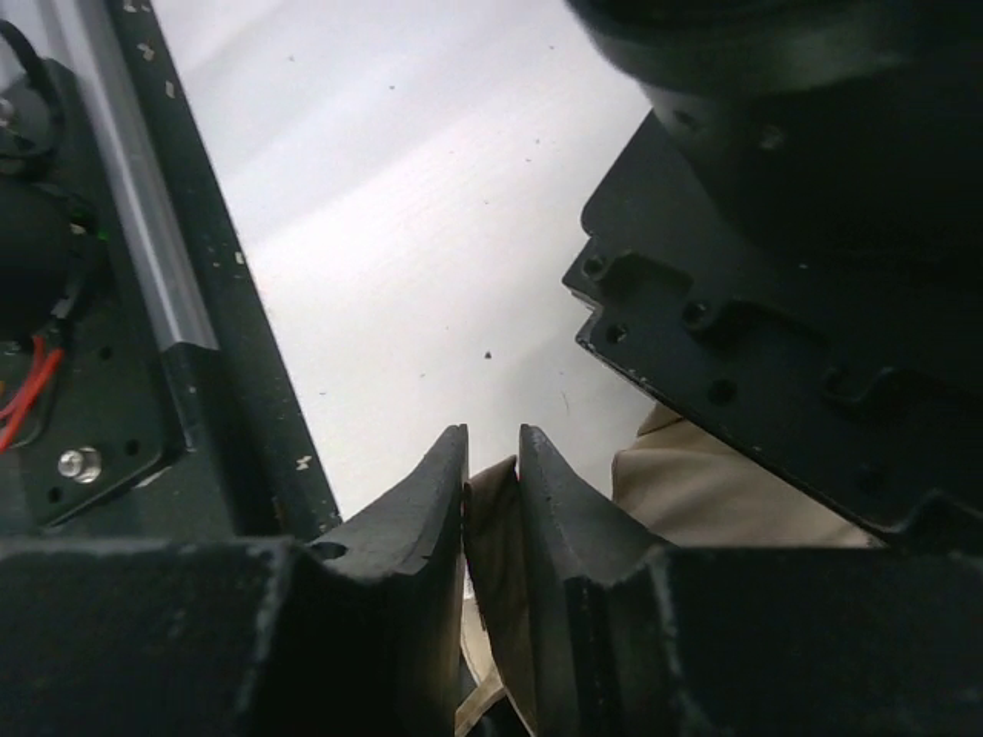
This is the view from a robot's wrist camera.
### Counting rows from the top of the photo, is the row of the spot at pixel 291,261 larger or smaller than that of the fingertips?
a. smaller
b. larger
a.

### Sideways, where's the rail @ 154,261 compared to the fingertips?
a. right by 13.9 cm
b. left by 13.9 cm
b.

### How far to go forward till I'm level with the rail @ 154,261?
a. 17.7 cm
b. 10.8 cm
b.

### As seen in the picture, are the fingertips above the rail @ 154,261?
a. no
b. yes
a.

